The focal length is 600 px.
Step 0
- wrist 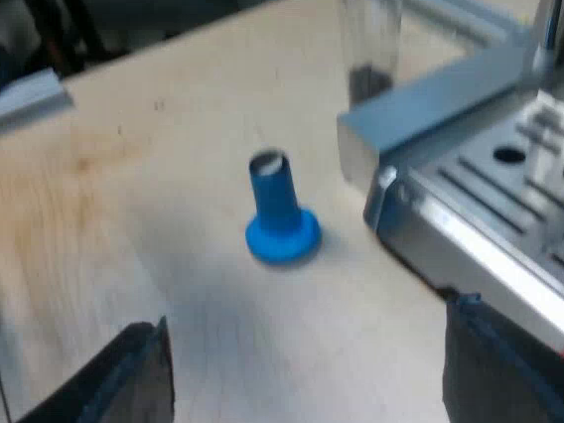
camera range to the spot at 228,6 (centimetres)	229.8
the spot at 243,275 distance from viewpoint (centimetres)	39.9
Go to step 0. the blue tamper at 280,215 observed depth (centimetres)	38.2
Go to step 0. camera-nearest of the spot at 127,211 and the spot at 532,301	spot at 532,301
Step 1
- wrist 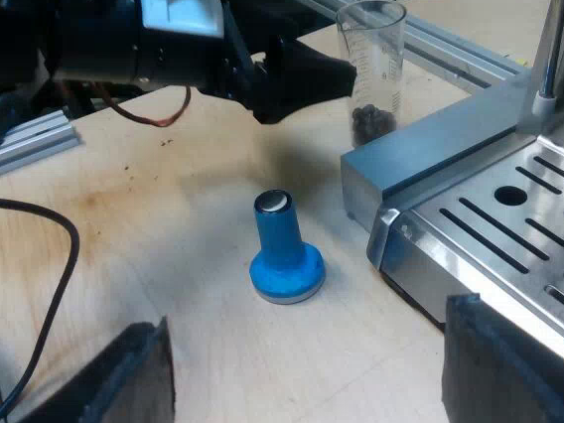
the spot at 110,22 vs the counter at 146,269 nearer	spot at 110,22
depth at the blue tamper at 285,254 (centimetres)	38.7
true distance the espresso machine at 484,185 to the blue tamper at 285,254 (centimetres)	13.2
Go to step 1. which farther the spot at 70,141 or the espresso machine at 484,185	spot at 70,141
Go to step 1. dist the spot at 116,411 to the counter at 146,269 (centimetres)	36.6
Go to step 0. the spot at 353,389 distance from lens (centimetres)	32.9
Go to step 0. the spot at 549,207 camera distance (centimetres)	32.8
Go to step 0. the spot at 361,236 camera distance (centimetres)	40.9
